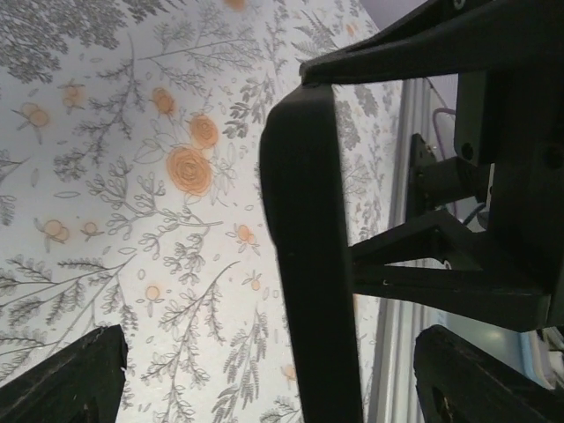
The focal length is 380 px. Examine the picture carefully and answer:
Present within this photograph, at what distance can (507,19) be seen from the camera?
0.331 feet

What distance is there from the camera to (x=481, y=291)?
0.467 feet

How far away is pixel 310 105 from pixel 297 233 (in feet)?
0.067

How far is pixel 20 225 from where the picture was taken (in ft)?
0.630

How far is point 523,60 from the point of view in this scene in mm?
104

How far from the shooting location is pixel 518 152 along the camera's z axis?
14.8 cm

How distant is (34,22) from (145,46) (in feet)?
0.254

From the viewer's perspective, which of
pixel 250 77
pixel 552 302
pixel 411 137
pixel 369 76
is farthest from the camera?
pixel 411 137

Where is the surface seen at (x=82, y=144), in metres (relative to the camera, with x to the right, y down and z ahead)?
(-0.123, -0.041, 0.228)

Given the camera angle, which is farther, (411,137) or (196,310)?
(411,137)

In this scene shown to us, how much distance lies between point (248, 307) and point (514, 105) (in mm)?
215

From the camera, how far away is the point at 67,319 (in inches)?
7.74

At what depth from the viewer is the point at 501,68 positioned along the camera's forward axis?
0.106 meters

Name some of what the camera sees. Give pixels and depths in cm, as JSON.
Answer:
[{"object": "phone", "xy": [310, 264], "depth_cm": 6.2}]

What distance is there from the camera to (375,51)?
11.1 centimetres

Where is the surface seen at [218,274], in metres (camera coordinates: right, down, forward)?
(-0.047, 0.046, 0.278)

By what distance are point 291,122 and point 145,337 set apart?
207 mm

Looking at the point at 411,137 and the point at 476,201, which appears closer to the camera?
the point at 476,201
